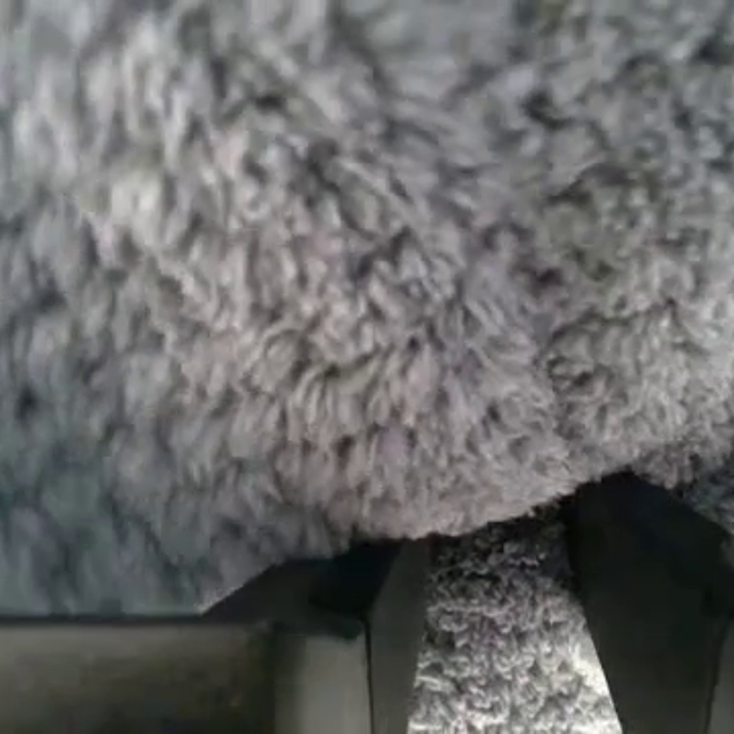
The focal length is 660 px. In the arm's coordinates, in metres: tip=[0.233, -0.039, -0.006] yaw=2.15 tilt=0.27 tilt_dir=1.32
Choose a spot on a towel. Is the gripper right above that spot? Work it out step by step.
Towel: at (490, 612)
Where the gripper would land: (505, 488)
Error right in the image: about -0.007 m
Error up in the image: about -0.006 m
Image right, in the arm's axes = (cos(yaw), sin(yaw)) = (cos(2.15), sin(2.15)) = (-0.547, 0.837)
Image up, in the arm's axes = (-sin(yaw), cos(yaw)) = (-0.837, -0.547)
Move = error right * image right + error up * image up = -0.007 * (-0.547, 0.837) + (-0.006) * (-0.837, -0.547) = (0.009, -0.003) m
Goal = tip + move = (0.233, -0.039) + (0.009, -0.003) = (0.242, -0.042) m
Length of the move = sqrt(0.009^2 + (-0.003)^2) = 0.009 m
Lined up (within 0.02 m)? 0.009 < 0.02, so yes
